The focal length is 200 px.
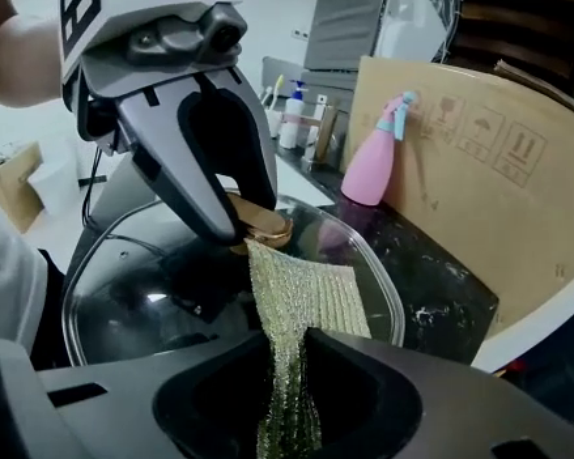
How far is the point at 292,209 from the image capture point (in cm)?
29.2

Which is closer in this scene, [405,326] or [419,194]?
[405,326]

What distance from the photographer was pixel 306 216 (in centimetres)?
28.2

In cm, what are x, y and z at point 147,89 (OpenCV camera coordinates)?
(-7.0, -6.9, 7.5)

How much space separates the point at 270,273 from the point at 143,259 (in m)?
0.14

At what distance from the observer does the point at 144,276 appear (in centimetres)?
15.7

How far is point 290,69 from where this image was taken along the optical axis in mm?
1812

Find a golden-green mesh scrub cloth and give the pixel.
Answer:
(298, 301)

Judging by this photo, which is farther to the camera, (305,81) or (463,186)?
(305,81)

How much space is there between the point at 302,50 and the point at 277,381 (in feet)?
9.43

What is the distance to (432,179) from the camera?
0.911 feet

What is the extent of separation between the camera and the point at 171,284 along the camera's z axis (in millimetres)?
159

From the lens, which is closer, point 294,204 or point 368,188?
point 294,204

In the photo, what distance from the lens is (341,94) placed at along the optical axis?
733mm

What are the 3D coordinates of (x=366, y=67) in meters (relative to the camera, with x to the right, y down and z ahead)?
(0.163, -0.342, 0.327)

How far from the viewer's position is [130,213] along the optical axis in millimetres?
209

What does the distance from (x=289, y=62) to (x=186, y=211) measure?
97.75 inches

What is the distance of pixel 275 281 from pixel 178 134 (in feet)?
0.32
